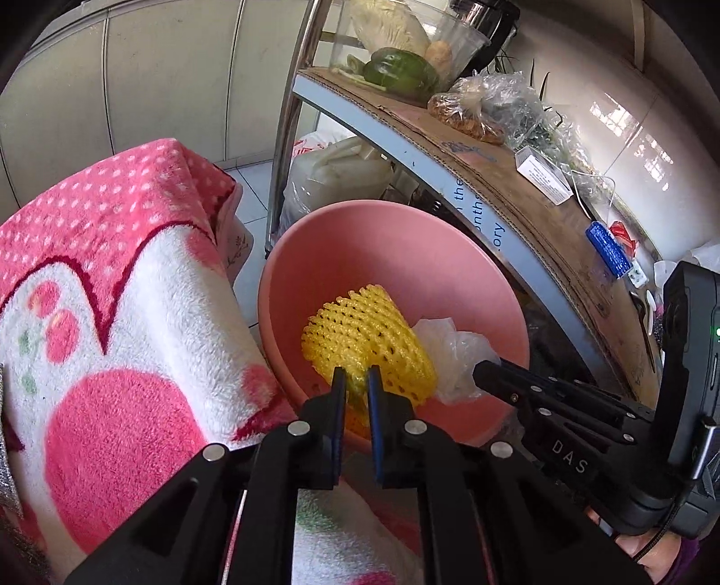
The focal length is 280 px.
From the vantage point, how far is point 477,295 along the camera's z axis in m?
0.27

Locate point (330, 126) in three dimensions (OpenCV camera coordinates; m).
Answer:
(-0.100, -0.684, 0.895)

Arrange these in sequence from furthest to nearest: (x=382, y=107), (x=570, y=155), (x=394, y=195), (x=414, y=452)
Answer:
(x=394, y=195), (x=570, y=155), (x=382, y=107), (x=414, y=452)

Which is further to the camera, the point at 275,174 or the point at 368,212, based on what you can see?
the point at 275,174

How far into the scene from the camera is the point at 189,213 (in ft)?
0.47

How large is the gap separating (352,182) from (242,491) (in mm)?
469

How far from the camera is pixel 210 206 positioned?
0.709 feet

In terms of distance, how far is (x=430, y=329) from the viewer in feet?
0.60

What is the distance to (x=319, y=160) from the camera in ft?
1.39

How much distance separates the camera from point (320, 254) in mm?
248

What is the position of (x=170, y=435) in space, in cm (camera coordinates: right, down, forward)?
(-7.6, 5.2, 8.5)

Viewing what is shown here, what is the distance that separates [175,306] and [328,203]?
1.279 ft

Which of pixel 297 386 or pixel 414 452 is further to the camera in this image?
pixel 297 386

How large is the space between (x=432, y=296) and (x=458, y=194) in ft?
0.40

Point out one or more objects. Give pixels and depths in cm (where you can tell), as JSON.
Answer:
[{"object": "pink bucket", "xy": [315, 252], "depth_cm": 23.8}, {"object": "yellow foam net", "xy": [367, 333]}]

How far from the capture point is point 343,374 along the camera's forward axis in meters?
0.12

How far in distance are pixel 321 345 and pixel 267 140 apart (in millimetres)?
1023

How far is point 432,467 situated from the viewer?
0.06 m
